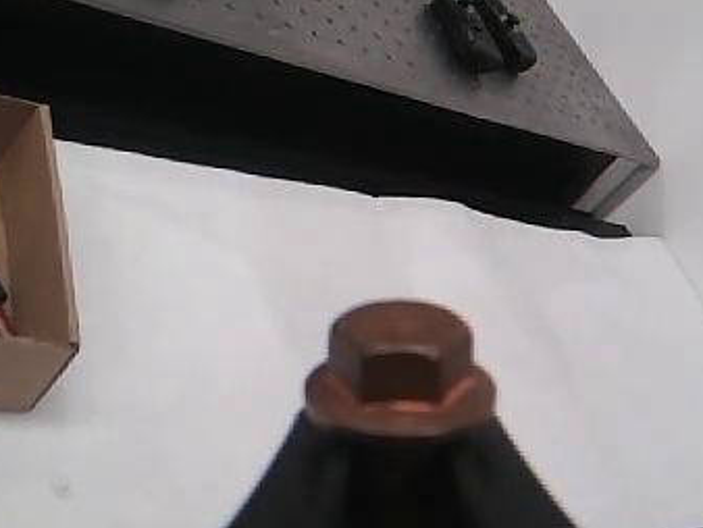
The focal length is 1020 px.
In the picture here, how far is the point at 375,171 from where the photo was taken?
0.804 metres

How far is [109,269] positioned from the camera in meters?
0.553

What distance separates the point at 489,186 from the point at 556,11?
32.6 cm

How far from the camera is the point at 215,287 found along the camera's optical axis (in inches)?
23.32

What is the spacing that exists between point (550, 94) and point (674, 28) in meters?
0.159

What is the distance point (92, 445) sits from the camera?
476 mm

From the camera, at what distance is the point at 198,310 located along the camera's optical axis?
572mm

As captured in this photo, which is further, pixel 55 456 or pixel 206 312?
pixel 206 312

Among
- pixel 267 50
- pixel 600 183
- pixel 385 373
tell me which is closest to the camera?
pixel 385 373

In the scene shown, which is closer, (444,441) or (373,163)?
(444,441)

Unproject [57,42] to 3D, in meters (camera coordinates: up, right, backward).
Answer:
(0.132, -0.174, -0.610)

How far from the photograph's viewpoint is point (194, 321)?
22.22 inches

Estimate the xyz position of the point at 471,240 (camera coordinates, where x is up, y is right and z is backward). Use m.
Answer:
(0.019, 0.094, -0.799)

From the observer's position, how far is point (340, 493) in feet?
0.314

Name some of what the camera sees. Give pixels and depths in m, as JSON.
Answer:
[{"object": "copper bolt", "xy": [400, 362], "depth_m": 0.100}]

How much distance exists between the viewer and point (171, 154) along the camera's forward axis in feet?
2.194

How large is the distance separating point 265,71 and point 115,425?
29.2 centimetres

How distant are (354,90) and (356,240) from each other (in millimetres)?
115
